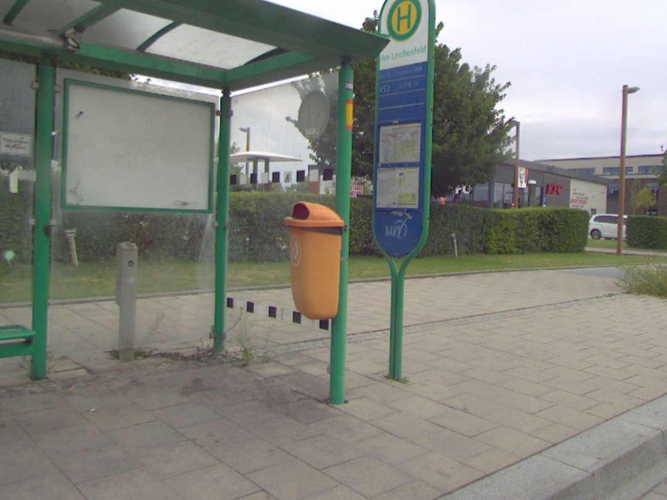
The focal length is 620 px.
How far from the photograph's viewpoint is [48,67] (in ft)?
13.7

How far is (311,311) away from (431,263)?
6.41 metres

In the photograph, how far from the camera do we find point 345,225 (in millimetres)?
4158

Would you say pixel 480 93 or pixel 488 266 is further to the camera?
pixel 480 93

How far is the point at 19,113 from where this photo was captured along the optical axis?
412cm

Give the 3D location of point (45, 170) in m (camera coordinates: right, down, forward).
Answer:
(-2.01, -0.53, 4.21)

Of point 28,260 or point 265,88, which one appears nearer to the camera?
point 265,88

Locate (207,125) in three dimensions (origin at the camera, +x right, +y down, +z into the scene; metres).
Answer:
(-1.07, -1.01, 5.14)

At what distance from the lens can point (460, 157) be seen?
1438 centimetres

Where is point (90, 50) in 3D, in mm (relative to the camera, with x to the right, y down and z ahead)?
(-1743, -1378, 4309)

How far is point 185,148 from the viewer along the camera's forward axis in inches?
197

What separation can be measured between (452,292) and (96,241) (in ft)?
20.3

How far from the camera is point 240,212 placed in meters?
13.1

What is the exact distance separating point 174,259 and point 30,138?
25.5ft

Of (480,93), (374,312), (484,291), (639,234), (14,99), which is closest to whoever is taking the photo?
(14,99)

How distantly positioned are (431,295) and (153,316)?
166 inches

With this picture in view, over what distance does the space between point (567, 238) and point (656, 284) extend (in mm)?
10970

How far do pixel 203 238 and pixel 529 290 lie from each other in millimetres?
6305

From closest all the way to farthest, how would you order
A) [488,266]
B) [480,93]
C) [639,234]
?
[488,266] < [480,93] < [639,234]

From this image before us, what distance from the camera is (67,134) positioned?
4.31m

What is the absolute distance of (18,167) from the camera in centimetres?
413

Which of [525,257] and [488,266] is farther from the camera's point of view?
[525,257]

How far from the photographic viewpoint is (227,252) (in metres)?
5.28
